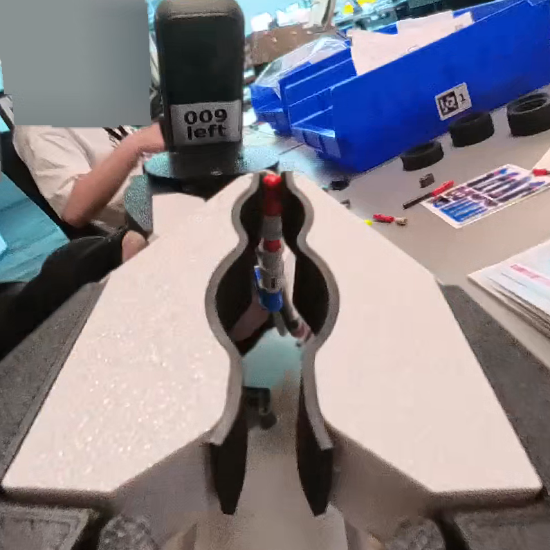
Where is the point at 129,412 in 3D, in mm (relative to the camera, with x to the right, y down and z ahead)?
(-19, 17, 74)

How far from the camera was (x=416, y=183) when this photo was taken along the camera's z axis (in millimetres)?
528

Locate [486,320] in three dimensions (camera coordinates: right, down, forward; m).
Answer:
(0.033, 0.007, 0.088)

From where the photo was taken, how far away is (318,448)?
0.073 m

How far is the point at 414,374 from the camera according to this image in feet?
0.262

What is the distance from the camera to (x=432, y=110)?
24.39 inches

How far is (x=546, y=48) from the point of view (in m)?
0.623

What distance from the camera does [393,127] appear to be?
24.22 inches

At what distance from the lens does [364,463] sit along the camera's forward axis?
7.0 centimetres

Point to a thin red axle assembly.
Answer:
[272, 253]

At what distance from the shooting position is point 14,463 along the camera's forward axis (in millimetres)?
68
